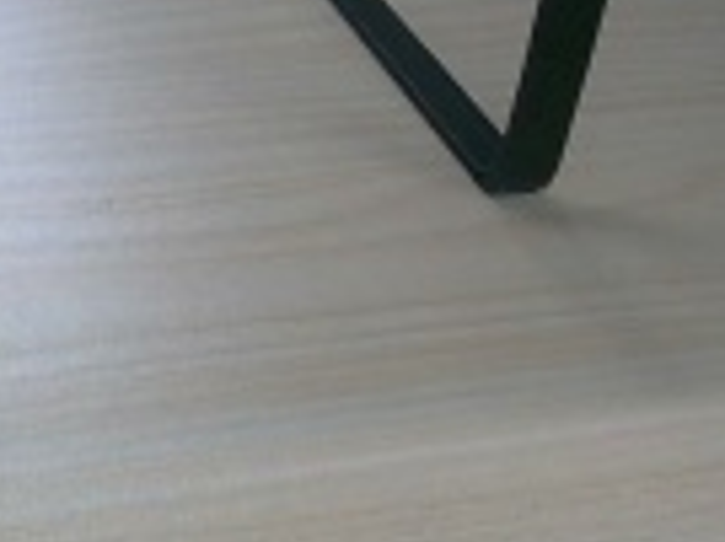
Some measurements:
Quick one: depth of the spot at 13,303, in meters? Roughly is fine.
~0.22 meters
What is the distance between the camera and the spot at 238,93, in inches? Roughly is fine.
~12 inches
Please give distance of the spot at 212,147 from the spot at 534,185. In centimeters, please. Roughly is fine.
~7 centimeters
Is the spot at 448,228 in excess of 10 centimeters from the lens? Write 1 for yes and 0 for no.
1
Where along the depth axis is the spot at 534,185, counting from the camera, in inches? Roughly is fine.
~11 inches
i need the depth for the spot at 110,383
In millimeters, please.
~202 millimeters
